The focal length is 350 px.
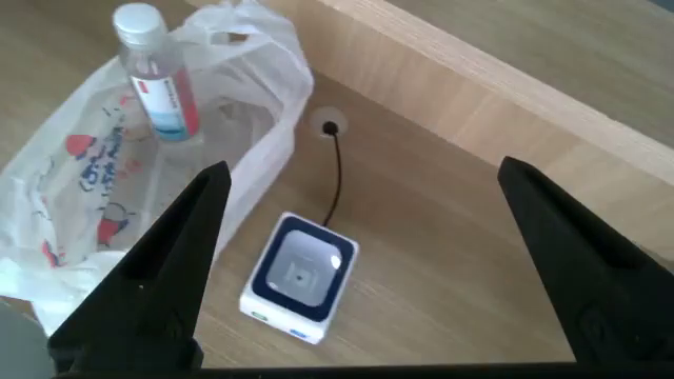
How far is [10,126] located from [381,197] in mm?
450

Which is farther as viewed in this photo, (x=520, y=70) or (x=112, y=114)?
(x=112, y=114)

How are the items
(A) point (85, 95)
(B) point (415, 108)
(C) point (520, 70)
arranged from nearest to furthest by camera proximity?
(C) point (520, 70)
(A) point (85, 95)
(B) point (415, 108)

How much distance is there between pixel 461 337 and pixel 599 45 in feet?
1.119

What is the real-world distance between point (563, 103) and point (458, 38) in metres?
0.070

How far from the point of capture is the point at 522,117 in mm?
396

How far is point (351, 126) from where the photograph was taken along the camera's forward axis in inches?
18.80

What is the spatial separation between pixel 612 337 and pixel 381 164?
39.4 centimetres

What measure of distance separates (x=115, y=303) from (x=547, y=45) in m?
0.244

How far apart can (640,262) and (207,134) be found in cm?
46.8

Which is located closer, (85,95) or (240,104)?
(85,95)

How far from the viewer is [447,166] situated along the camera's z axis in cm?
46.9

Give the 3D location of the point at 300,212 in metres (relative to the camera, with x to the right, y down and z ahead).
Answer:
(-0.044, 0.030, 0.432)

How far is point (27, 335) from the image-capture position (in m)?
0.318

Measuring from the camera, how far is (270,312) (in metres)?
0.350

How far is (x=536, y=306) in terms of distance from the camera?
429 millimetres

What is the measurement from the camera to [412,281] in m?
0.427

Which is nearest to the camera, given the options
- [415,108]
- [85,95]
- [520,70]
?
[520,70]

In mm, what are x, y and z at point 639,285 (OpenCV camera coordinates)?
(62, 20, 69)

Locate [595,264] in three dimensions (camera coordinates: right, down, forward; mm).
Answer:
(58, 17, 76)

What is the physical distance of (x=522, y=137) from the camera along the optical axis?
16.43 inches

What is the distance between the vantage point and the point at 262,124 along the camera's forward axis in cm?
47.1
